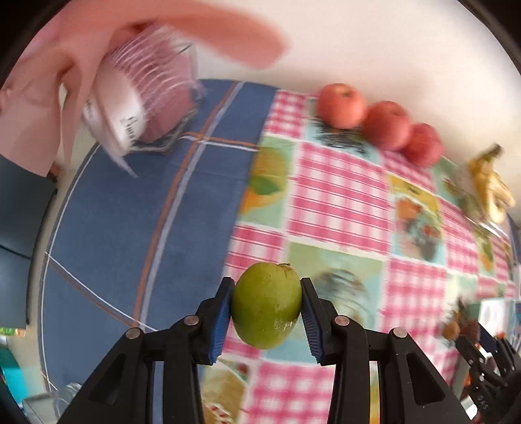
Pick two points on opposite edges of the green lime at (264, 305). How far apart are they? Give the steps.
Physical size: about 3.5 cm
Edge pixels: (231, 303), (300, 308)
Size in pixels = sqrt((300 - 231)^2 + (308 - 303)^2) = 69 px
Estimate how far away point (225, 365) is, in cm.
15.3
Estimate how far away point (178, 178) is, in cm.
20.9
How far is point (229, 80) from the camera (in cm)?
27.9
